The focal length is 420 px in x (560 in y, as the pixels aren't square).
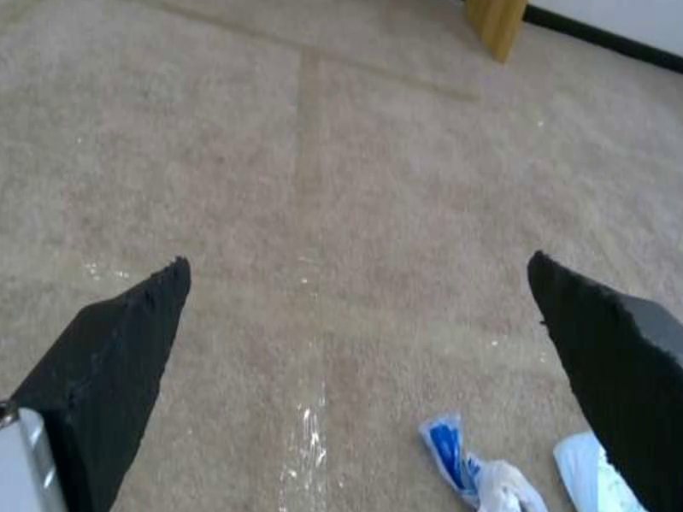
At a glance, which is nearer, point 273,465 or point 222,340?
point 273,465

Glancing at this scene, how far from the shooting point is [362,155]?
735 mm

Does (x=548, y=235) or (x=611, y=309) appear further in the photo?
(x=548, y=235)

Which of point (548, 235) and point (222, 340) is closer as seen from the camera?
point (222, 340)

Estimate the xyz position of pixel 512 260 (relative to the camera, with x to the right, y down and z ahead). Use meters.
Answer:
(0.268, 0.006, 0.661)

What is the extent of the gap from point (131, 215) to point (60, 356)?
48.0 cm

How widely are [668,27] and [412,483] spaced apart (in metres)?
2.006

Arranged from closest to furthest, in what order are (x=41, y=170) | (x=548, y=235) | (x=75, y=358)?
1. (x=75, y=358)
2. (x=41, y=170)
3. (x=548, y=235)

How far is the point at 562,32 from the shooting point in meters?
1.725

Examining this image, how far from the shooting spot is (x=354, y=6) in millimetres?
1253

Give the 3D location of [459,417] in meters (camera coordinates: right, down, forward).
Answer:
(0.118, 0.122, 0.417)

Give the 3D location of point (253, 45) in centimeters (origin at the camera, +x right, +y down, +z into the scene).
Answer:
(-19.0, -33.9, 90.1)

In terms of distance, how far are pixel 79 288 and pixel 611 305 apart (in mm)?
473

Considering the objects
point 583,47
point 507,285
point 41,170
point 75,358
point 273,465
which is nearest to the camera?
point 75,358

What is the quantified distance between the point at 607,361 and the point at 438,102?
0.933m

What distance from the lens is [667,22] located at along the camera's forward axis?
67.39 inches

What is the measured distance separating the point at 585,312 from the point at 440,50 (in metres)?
1.211

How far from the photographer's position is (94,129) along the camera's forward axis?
592 millimetres

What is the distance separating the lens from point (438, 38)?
1267 millimetres

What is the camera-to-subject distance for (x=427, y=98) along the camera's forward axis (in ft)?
3.176

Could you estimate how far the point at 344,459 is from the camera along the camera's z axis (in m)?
0.390

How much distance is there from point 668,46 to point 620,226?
1360mm

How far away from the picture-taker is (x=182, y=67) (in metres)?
0.769
